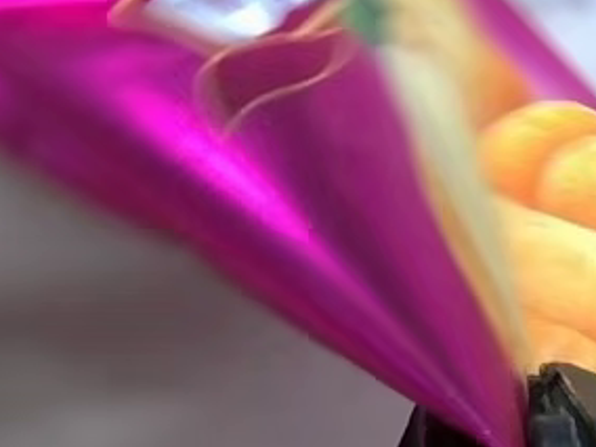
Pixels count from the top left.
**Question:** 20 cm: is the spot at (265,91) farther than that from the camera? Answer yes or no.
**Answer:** no

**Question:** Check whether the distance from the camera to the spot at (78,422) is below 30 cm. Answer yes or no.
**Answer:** yes

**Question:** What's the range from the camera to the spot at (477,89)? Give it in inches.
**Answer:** I'd estimate 4.9 in.

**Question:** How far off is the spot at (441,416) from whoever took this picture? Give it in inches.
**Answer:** About 2.6 in.

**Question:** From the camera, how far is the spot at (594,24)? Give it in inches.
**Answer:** Depth: 12.4 in.

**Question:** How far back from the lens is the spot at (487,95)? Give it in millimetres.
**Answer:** Roughly 126 mm from the viewpoint.

